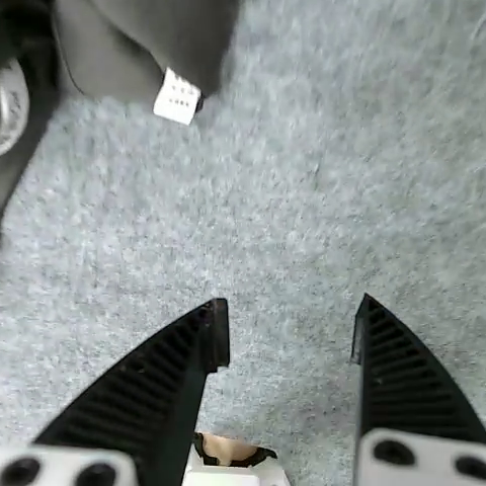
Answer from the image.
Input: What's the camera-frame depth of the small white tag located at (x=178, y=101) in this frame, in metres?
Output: Looks like 0.151 m.
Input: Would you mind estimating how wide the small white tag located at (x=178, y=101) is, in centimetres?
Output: About 1.4 cm across.
